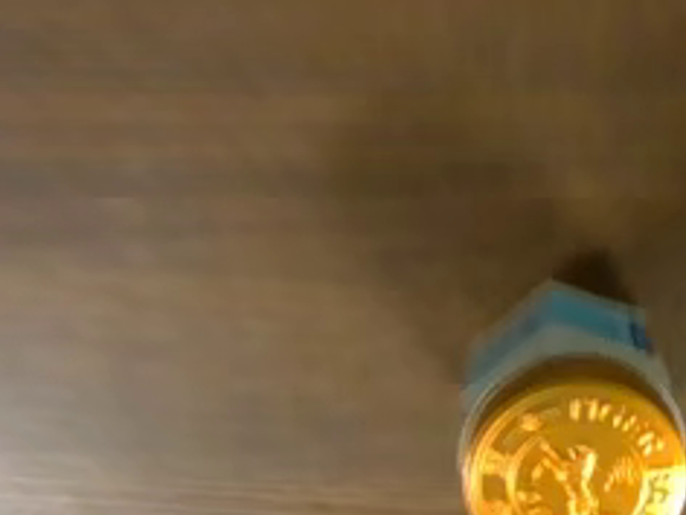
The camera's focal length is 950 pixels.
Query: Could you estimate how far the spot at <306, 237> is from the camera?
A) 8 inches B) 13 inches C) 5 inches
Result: A
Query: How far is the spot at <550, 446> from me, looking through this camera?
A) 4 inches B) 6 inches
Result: B
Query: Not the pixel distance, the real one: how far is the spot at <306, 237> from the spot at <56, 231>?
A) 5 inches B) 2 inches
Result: B
